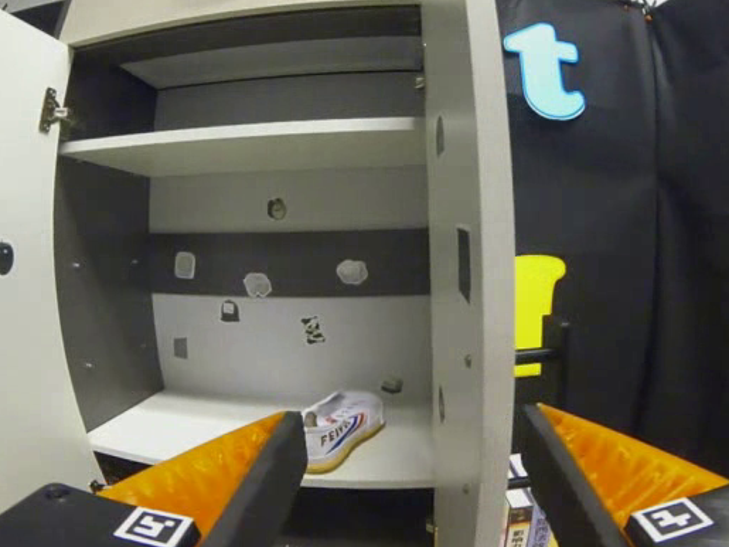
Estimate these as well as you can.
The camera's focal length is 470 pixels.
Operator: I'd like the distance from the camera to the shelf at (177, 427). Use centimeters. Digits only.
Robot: 61.5
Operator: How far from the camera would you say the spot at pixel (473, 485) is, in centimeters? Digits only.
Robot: 21.4
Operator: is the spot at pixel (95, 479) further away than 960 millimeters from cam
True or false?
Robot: false
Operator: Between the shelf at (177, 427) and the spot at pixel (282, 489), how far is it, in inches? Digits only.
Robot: 23.2
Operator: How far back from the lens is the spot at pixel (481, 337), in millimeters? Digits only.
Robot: 192
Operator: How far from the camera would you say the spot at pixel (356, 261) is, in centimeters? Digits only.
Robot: 74.9
